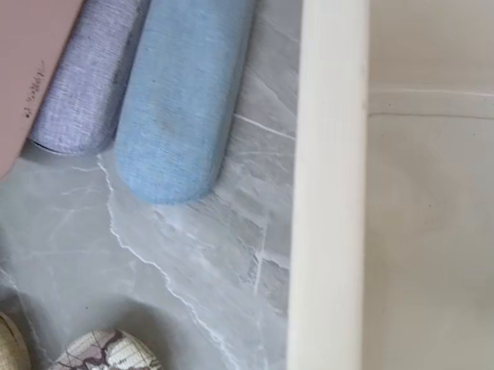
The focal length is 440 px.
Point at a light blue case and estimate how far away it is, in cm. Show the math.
Location: (180, 99)
Edges: (135, 62), (239, 86)
Apparent span = √((239 - 135)² + (86 - 62)²) = 107 px
Actual span ≈ 6.3 cm
Distance from the camera = focal length × actual span / apparent span = 440 × 6.3 / 107 = 25.9 cm
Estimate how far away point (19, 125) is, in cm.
24.9
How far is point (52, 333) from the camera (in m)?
0.27
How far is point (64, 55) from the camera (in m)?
0.26
